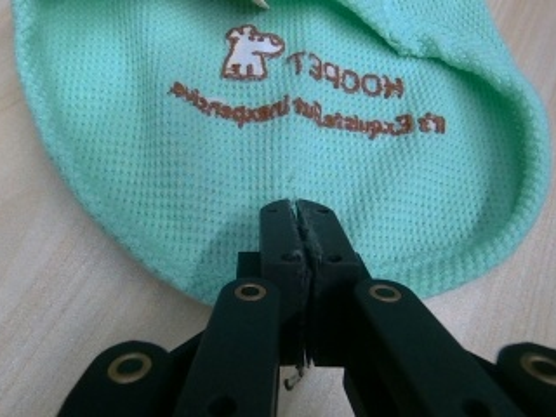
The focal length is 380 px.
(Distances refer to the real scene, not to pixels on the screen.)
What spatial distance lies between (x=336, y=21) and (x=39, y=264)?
130mm

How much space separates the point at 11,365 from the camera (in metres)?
0.09

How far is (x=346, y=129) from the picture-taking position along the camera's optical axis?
0.13m

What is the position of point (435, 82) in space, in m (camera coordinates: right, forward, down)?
(0.058, 0.141, -0.047)

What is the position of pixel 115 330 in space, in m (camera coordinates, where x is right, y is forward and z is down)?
(-0.044, 0.100, 0.033)

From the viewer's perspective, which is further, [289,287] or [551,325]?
[551,325]

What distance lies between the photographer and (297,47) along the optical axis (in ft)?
0.44

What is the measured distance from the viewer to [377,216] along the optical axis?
12.0 centimetres

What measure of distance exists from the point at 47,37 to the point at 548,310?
0.18m

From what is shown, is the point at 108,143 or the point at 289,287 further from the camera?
the point at 108,143

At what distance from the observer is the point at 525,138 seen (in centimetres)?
13.5

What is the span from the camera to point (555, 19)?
168 millimetres

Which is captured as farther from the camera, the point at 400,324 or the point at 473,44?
the point at 473,44

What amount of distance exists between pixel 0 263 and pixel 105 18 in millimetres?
80

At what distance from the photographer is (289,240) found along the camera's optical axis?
8.1cm

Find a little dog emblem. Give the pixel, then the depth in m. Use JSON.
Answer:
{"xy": [247, 49], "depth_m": 0.134}

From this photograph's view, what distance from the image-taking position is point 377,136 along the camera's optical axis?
13.1cm

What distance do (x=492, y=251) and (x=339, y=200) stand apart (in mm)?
56
